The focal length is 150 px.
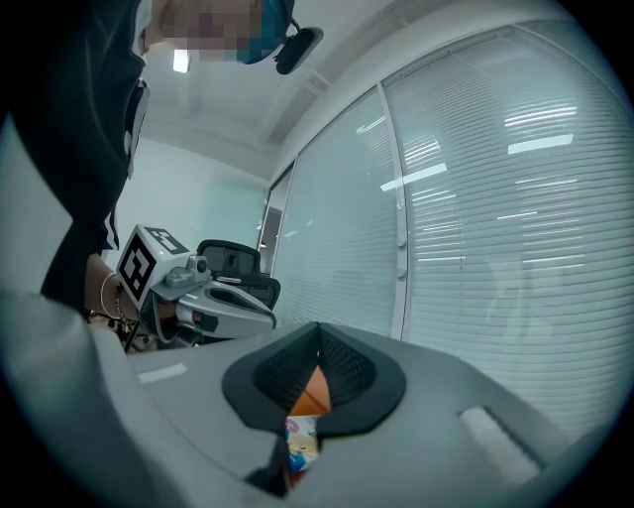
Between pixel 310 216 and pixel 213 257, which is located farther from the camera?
pixel 310 216

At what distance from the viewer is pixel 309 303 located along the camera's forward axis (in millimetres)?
806

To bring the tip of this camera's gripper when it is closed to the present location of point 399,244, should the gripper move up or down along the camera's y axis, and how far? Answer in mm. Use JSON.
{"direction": "up", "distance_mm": 75}

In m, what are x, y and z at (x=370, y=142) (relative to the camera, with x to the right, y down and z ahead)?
(0.281, -0.567, 0.655)

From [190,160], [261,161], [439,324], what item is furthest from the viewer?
[261,161]

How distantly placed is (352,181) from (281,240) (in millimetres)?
804

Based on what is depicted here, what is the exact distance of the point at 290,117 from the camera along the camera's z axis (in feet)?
5.788

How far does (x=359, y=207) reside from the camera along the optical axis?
25.81 inches

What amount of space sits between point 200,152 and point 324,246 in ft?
7.700

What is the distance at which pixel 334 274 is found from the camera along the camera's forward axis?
2.312 ft

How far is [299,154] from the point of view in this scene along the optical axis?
145.2cm

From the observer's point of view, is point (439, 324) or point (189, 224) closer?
point (439, 324)

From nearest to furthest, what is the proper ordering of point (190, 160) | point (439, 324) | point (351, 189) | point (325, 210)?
point (439, 324) → point (351, 189) → point (325, 210) → point (190, 160)

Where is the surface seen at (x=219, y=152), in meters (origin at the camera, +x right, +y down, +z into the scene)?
(-1.458, -1.473, 1.756)

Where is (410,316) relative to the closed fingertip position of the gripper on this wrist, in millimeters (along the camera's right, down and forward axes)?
(286, 141, 278)

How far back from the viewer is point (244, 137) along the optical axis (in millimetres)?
1953

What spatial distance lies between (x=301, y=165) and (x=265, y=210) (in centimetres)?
112.8

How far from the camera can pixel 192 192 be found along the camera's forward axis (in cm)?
156.4

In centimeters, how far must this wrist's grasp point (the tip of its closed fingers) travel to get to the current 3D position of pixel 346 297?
55.1

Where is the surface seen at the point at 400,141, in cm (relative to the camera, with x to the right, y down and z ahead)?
(36.4, -47.8, 51.5)

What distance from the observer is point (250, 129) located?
194.6 cm

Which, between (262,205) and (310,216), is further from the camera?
(262,205)

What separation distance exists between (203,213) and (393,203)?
2.128 meters

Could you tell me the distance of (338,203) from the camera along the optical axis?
778mm

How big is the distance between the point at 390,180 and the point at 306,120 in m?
1.714

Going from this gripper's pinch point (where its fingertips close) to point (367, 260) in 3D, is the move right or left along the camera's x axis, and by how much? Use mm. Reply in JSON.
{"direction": "right", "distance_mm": 204}

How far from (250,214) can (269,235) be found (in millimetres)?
434
